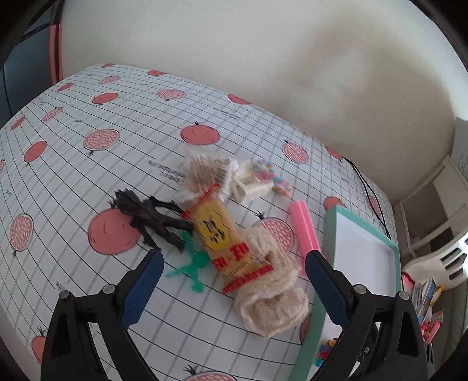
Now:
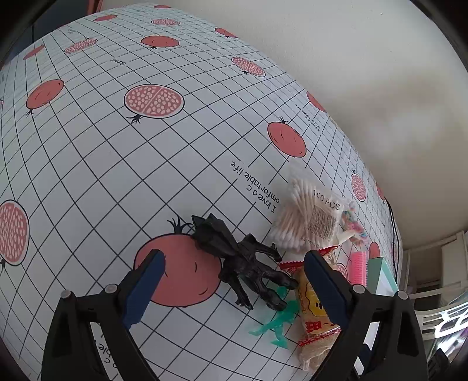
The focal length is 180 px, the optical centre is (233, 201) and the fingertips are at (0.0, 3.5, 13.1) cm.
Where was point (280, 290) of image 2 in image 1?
[182, 234]
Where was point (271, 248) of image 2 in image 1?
[171, 204]
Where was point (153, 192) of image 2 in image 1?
[100, 189]
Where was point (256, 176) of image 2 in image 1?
[167, 165]
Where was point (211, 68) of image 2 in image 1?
[139, 106]
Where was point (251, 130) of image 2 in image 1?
[166, 137]
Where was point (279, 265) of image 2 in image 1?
[181, 216]
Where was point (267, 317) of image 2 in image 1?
[179, 262]
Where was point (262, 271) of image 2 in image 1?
[161, 218]
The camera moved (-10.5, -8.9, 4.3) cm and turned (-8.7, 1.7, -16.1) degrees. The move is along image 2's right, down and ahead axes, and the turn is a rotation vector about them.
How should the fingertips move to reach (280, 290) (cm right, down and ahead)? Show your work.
Match in image 1: (182, 234)
Lens distortion: large, but it has little effect on this depth
With the camera's turn undone = (182, 234) rotated by (8.7, -1.7, 16.1) degrees = (173, 191)
Parallax in x = 173 - 280 = -107 px
Pixels from centre = 173 - 233 = -60 px
Depth = (focal length · move right - pixels from centre · move ahead) / parallax = (180 · (-10.5) - (-60) · 4.3) / (-107) = (-1890 - (-258)) / (-107) = -1632 / (-107) = 15.3 cm
Right of the camera ≈ 4.5 cm
Down from the camera ≈ 8.5 cm
Offset = (right, down, depth) - fingertips = (4.5, 8.5, 15.3) - (0.0, 3.5, 13.1) = (4.5, 5.0, 2.2) cm
Between the fingers? no
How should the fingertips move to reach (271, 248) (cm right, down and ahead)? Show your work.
Match in image 1: (171, 204)
Lens distortion: small
With the camera's turn undone = (171, 204) rotated by (8.7, -1.7, 16.1) degrees = (169, 158)
Parallax in x = 169 - 271 = -102 px
Pixels from centre = 169 - 233 = -64 px
Depth = (focal length · move right - pixels from centre · move ahead) / parallax = (180 · (-10.5) - (-64) · 4.3) / (-102) = (-1890 - (-275.2)) / (-102) = -1614.8 / (-102) = 15.8 cm
Right of the camera ≈ 3.5 cm
Down from the camera ≈ 4.3 cm
Offset = (right, down, depth) - fingertips = (3.5, 4.3, 15.8) - (0.0, 3.5, 13.1) = (3.5, 0.8, 2.7) cm
Between the fingers? no
